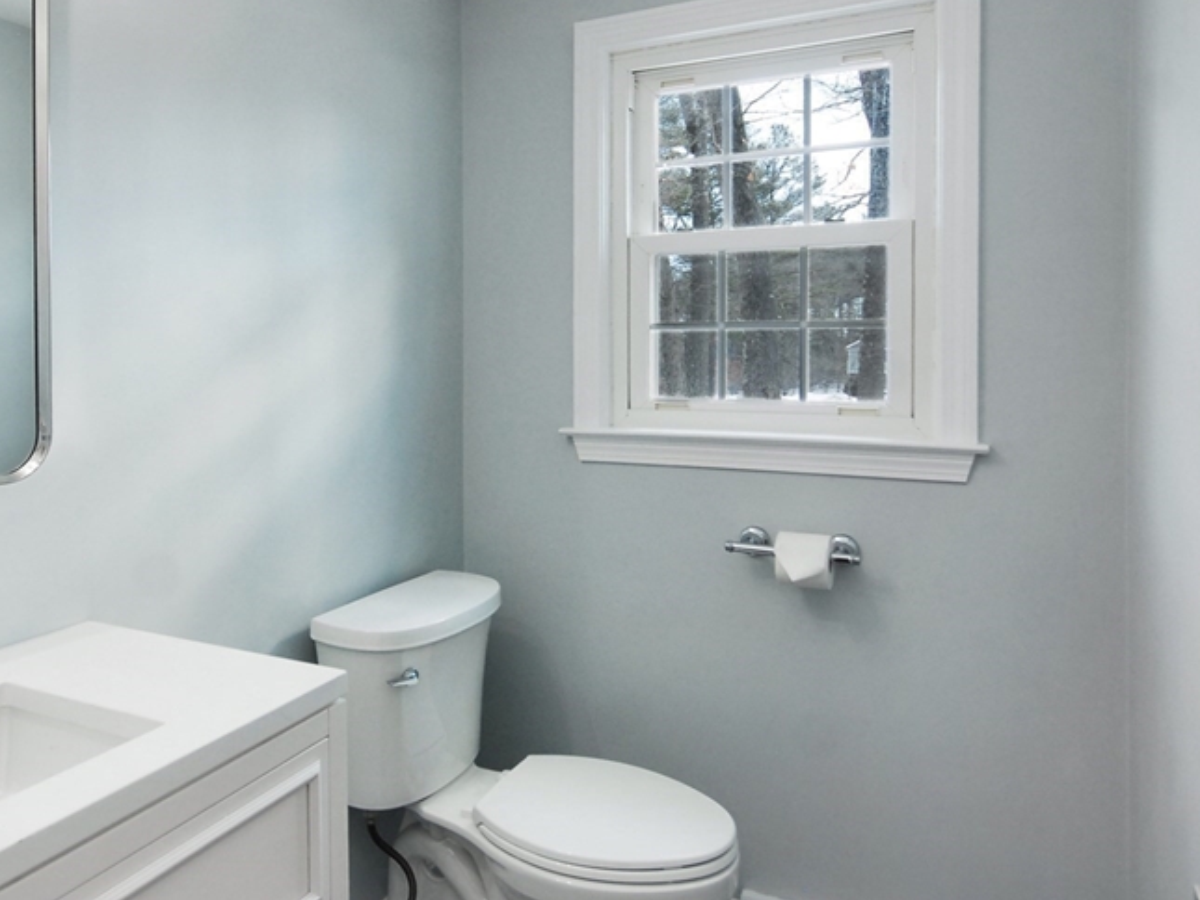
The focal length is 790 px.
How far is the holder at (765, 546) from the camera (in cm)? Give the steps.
Edges: (726, 541), (862, 553)
Physical size ≈ 29.4 cm
Size in pixels = √((862 - 726)² + (553 - 541)²) = 137 px
Depth = focal length × physical size / size in pixels = 790 × 29.4 / 137 = 169.5 cm
